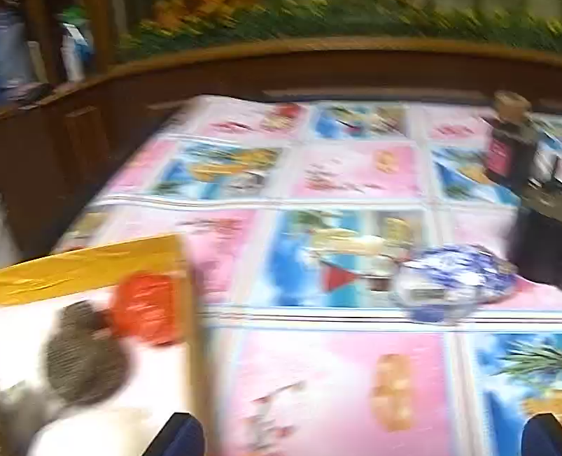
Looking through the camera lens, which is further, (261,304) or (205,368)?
(261,304)

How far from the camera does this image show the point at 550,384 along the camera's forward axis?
211mm

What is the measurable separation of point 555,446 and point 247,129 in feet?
1.835

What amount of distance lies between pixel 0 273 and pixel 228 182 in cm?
25.4

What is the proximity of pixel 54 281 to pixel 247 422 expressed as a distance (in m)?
0.198

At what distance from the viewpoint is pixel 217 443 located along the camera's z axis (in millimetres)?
217

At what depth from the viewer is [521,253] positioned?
0.935 ft

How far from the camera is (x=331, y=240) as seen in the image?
35.6cm

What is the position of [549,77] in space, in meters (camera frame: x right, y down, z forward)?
(0.795, -0.506, 1.096)

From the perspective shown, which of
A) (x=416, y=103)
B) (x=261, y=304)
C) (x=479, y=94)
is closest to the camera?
(x=261, y=304)

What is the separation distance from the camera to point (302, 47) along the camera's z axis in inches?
47.92

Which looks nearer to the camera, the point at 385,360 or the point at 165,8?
the point at 385,360

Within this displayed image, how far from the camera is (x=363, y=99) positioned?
66.0cm

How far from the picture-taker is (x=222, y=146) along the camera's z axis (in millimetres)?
545

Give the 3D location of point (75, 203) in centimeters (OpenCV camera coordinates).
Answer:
(-24.6, -3.6, 47.2)

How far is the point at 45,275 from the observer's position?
0.309 meters

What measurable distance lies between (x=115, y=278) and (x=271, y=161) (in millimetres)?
239

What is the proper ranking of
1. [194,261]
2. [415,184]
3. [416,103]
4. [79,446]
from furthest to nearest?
1. [416,103]
2. [415,184]
3. [194,261]
4. [79,446]

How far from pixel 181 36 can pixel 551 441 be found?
1.474m

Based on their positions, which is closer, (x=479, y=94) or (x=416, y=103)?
(x=416, y=103)

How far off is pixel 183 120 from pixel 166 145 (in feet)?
0.273

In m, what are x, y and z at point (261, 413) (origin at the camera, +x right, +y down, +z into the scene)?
(-0.014, 0.105, 0.231)

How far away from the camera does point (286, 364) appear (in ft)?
0.846
